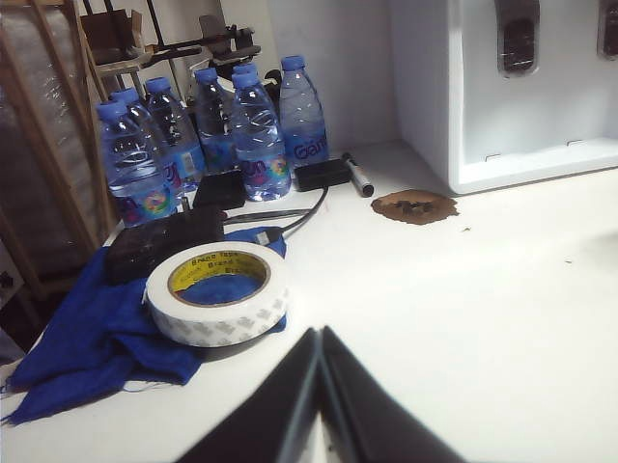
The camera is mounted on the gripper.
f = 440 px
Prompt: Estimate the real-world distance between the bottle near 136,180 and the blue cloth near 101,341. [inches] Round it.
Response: The distance separating the bottle near 136,180 and the blue cloth near 101,341 is roughly 9 inches.

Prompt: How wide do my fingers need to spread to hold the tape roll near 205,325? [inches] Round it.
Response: The true width of the tape roll near 205,325 is 4 inches.

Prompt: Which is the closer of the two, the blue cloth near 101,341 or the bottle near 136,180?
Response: Out of the blue cloth near 101,341 and the bottle near 136,180, closest to the camera is the blue cloth.

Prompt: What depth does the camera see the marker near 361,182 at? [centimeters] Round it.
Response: Relative to the camera, the marker near 361,182 sits at a depth of 58 centimeters.

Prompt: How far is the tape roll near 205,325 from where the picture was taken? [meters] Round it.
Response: The tape roll near 205,325 sits 0.33 meters from the camera.

